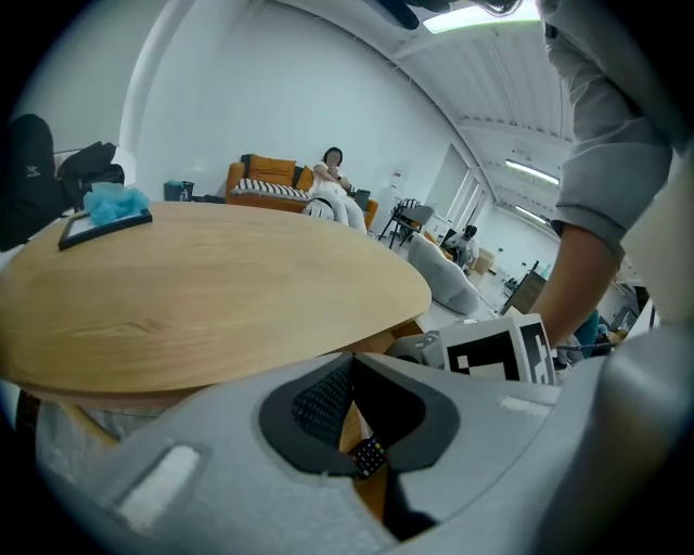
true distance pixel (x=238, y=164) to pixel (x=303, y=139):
95.5cm
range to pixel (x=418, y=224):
226.8cm
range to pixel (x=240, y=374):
10.4cm
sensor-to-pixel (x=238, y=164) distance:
119.1cm
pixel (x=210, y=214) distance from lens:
31.7cm
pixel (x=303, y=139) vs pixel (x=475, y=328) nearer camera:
pixel (x=475, y=328)
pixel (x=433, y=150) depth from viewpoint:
258.4cm
